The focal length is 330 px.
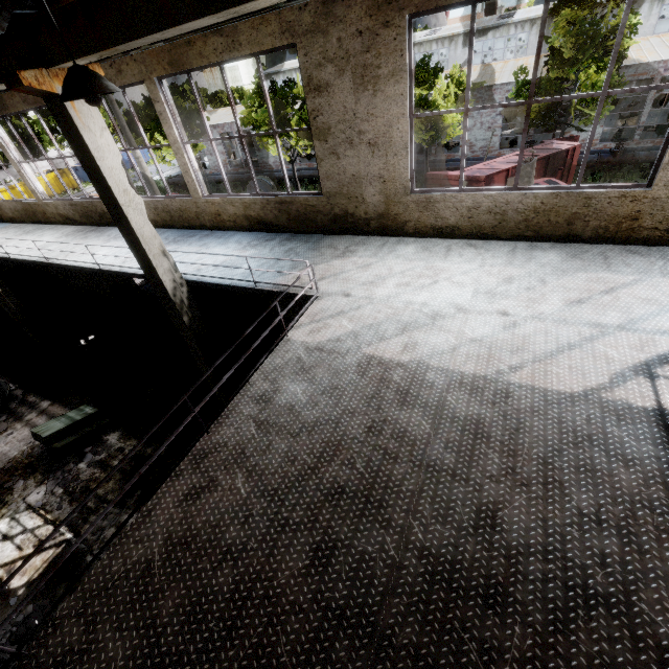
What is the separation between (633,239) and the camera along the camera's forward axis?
561 centimetres

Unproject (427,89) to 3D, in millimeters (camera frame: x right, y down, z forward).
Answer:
(5078, -13454, 18359)

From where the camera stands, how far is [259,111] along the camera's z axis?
21.9 m

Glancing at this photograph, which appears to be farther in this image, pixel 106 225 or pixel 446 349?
pixel 106 225

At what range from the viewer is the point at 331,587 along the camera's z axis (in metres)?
2.64

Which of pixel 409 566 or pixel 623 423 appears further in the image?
pixel 623 423

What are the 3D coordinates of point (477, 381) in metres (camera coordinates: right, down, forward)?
(1.70, 0.55, 3.98)

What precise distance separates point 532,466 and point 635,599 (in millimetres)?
1028

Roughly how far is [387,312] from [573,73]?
2023cm

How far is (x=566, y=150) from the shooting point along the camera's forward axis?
580 inches

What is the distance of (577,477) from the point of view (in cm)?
298

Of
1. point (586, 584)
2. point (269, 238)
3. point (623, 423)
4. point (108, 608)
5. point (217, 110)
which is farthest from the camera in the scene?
point (217, 110)

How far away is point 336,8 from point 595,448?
7105 millimetres

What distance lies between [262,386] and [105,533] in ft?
20.8

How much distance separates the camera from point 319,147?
688cm

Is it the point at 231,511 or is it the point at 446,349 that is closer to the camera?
the point at 231,511

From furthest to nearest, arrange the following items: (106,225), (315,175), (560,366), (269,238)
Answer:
1. (315,175)
2. (106,225)
3. (269,238)
4. (560,366)

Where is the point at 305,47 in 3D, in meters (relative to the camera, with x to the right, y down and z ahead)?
(-0.50, -5.04, 5.87)

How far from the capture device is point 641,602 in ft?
7.54

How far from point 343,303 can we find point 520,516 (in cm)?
382

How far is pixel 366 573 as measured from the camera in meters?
2.68

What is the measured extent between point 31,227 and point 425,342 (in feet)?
55.0

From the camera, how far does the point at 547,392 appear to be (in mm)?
3709
